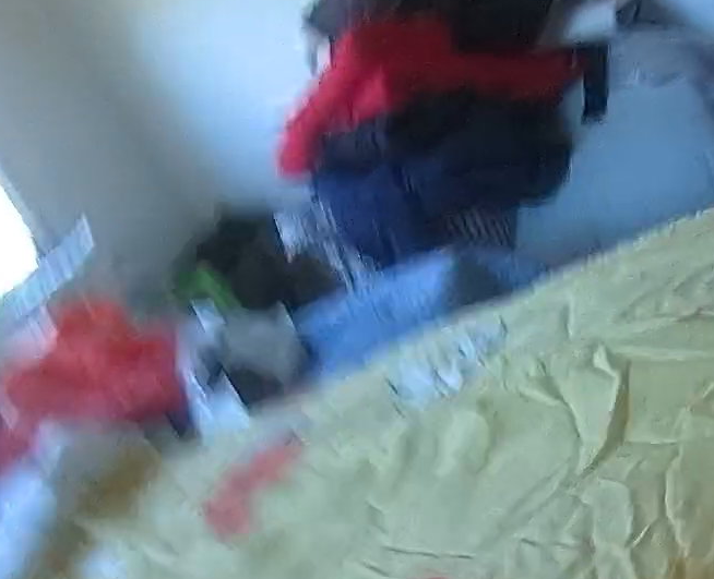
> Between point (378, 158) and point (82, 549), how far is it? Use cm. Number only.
107
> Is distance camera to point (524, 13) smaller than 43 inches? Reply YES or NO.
NO.
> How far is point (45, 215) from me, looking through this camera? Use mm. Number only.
2645
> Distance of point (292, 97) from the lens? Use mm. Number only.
2592
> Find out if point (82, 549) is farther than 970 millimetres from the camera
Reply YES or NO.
NO.
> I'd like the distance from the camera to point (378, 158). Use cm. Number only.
163
